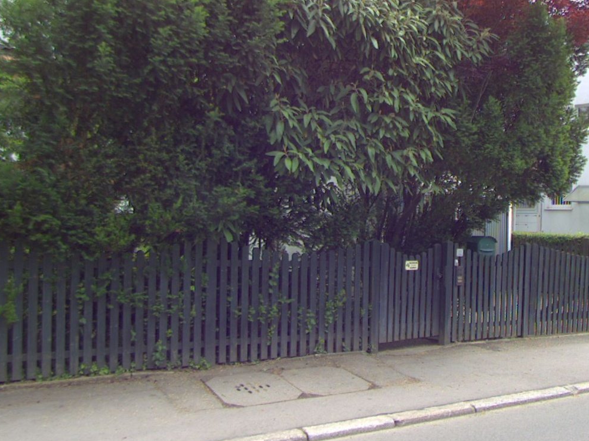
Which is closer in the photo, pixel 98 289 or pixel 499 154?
pixel 98 289

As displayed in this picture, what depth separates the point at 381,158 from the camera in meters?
6.63

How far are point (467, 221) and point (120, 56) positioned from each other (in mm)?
5611

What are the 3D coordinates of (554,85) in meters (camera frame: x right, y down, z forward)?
(3.49, -1.74, 7.73)

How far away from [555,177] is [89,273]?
6282 mm

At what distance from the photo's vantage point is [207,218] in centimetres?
598

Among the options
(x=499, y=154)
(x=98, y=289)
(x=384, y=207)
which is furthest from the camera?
(x=384, y=207)

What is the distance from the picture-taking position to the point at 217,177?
6265 millimetres

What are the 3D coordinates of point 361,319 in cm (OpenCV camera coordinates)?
(83, 116, 715)

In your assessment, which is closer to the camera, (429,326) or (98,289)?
(98,289)

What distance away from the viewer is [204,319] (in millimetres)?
6238

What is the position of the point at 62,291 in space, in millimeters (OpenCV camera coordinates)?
(-2245, 660, 5837)

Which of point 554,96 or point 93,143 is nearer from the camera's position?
point 93,143

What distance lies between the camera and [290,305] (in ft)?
22.3

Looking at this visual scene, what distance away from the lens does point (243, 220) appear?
6.63 m

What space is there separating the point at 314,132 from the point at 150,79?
168 cm

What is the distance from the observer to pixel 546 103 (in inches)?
286

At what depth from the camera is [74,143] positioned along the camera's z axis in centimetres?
523

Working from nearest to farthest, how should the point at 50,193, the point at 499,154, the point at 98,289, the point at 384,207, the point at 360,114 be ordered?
the point at 50,193 → the point at 98,289 → the point at 360,114 → the point at 499,154 → the point at 384,207

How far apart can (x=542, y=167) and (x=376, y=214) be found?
9.72ft

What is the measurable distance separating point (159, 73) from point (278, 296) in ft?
8.73

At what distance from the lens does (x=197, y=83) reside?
6.17 metres

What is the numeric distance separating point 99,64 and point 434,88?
356cm
